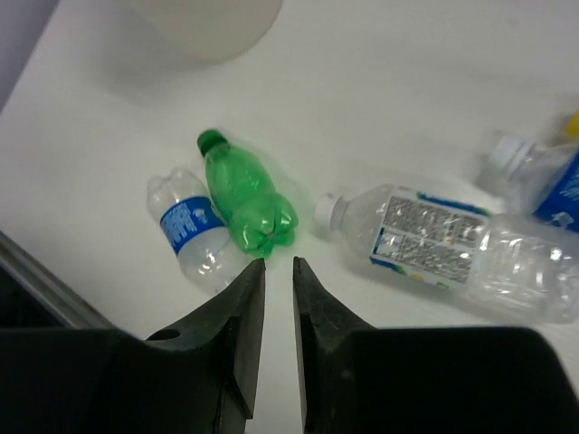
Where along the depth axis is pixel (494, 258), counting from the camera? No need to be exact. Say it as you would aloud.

Twenty-three centimetres.

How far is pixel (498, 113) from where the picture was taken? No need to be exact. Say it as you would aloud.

Thirty-one centimetres.

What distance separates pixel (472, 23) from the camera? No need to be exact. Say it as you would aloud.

Thirty-three centimetres.

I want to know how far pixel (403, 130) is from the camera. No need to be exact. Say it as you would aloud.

Thirty-four centimetres.

